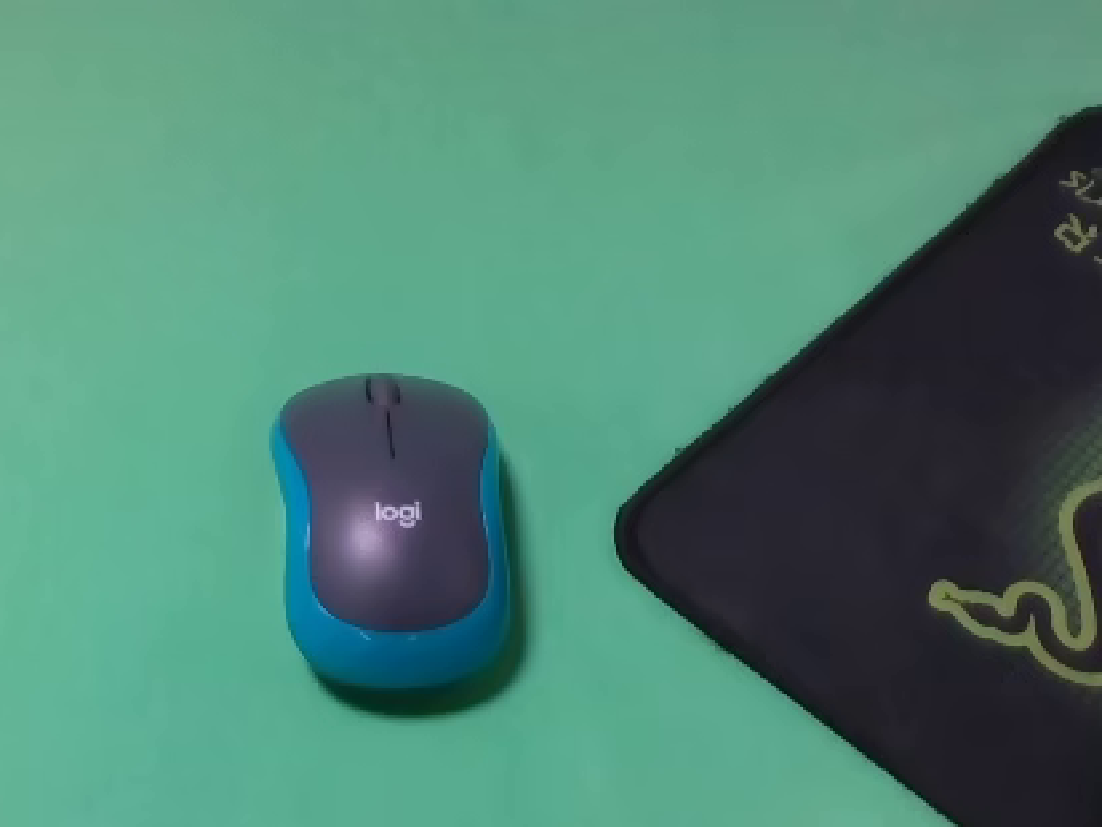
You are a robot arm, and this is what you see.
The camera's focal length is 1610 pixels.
Measured across, the mouse comes to 5.3 cm.
The depth of the mouse is 39.3 cm.
